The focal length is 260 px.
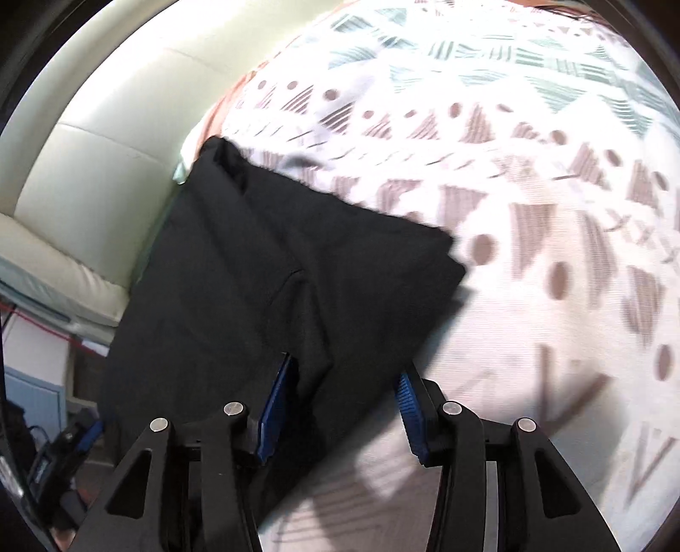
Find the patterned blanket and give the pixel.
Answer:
(532,212)

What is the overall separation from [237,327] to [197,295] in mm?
49

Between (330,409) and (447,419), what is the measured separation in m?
0.051

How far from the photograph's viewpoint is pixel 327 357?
0.354 feet

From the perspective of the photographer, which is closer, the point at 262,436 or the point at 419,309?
the point at 262,436

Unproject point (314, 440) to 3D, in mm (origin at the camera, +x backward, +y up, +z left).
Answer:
(-99, -64, 13)

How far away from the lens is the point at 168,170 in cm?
42.7

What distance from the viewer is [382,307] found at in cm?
10.7

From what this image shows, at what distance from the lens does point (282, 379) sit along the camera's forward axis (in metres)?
0.091

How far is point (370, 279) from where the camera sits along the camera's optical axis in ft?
0.371

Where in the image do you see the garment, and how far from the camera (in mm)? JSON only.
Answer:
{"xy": [276, 254], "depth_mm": 140}

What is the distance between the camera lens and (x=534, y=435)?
0.053 m

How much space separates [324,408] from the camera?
10.2cm

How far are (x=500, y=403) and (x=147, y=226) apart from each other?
2.118 ft

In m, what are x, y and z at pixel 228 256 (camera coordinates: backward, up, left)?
(-0.156, 0.023, 0.074)

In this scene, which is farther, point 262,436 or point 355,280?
point 355,280

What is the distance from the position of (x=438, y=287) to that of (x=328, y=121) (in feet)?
0.492

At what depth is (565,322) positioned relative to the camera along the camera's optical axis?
0.074 metres

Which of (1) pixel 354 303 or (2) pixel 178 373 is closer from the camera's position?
(1) pixel 354 303
